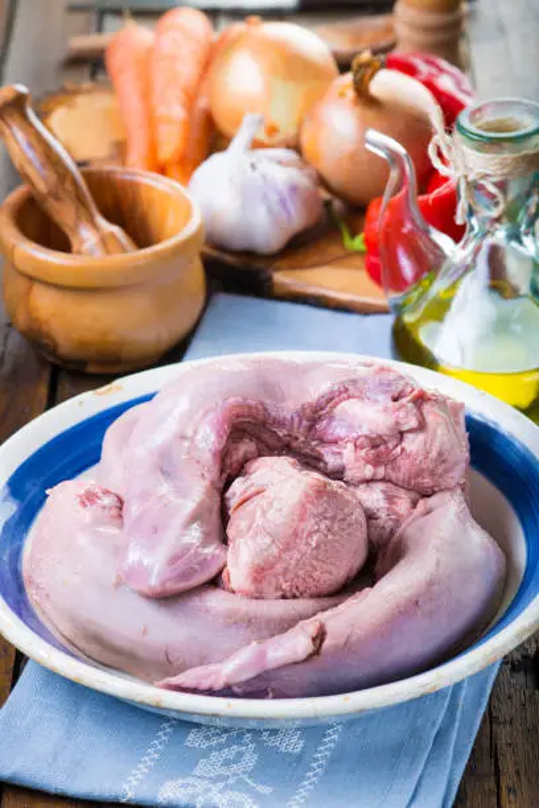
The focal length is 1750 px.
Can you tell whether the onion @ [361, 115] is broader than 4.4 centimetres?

Yep.

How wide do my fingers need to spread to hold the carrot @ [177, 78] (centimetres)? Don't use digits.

Three centimetres.

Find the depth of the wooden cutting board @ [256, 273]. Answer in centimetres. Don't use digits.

One hundred five centimetres.

